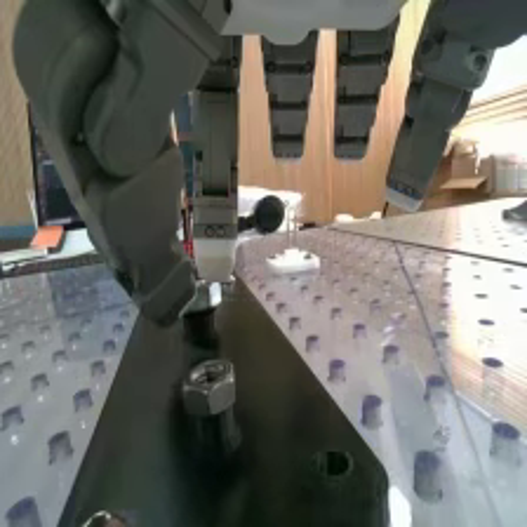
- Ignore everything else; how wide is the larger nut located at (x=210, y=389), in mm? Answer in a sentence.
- Side to side, the width of the larger nut located at (x=210, y=389) is about 12 mm.
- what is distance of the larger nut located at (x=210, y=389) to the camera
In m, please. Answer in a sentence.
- Along the camera's viewing axis, the larger nut located at (x=210, y=389) is 0.078 m out.
